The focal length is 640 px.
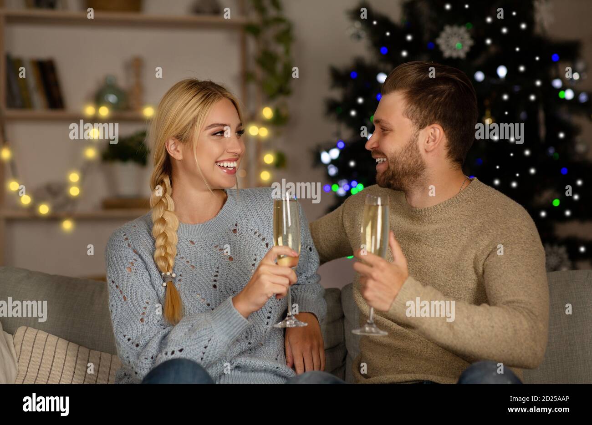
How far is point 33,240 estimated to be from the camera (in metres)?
3.88

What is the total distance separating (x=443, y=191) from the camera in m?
1.69

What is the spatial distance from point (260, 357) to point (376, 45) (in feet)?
6.11

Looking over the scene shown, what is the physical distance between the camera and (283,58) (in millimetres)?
3932

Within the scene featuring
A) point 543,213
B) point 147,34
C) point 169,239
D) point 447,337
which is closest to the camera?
point 447,337

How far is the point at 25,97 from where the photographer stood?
12.2 feet

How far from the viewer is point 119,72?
3889 millimetres

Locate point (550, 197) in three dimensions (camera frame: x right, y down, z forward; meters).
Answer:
(1.23, -0.07, 3.09)

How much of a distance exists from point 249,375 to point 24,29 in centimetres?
305

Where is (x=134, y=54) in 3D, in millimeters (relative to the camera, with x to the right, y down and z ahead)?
(-986, -967, 3900)

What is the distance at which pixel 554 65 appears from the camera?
9.87ft

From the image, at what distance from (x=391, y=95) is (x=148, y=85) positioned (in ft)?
8.31

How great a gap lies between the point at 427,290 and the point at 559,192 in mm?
1965

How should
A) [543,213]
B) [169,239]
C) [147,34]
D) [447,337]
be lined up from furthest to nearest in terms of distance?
[147,34]
[543,213]
[169,239]
[447,337]

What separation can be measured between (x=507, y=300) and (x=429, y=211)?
348 millimetres

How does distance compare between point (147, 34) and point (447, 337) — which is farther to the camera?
point (147, 34)

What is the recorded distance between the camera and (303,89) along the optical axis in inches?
161

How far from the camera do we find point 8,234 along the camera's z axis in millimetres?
3857

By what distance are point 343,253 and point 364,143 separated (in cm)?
118

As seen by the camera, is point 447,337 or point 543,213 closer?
point 447,337

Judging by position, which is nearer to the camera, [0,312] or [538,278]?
[538,278]

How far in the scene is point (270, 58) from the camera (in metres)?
3.79

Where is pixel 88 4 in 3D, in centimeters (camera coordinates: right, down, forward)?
(-121, -122, 374)
